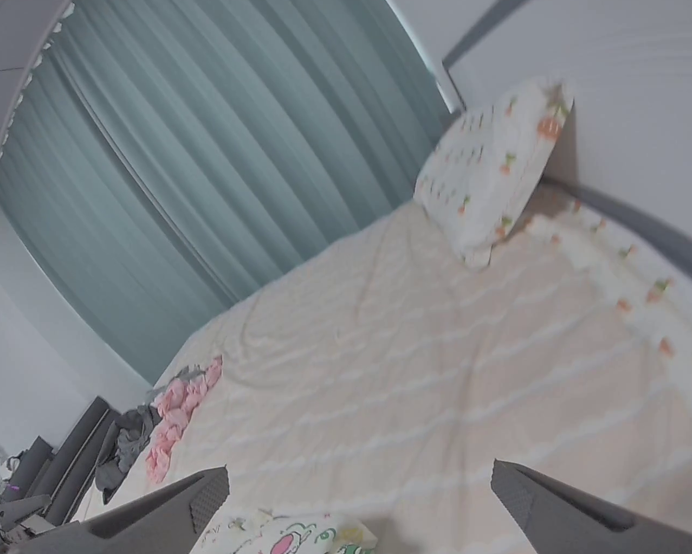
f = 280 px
What is the direct line distance between the surface at (138, 392) and the surface at (269, 309)?
The surface at (138, 392) and the surface at (269, 309) are 223.4 centimetres apart.
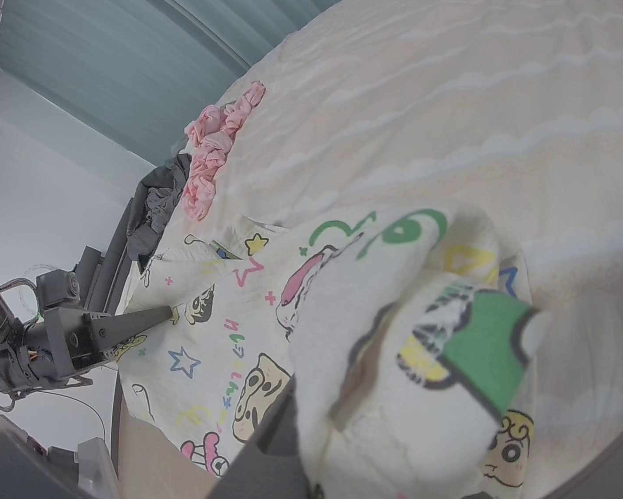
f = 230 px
What is the direct line distance between the surface at (498, 158) and the surface at (401, 116)?
The surface at (498, 158) and the surface at (401, 116) are 9.8 centimetres apart.
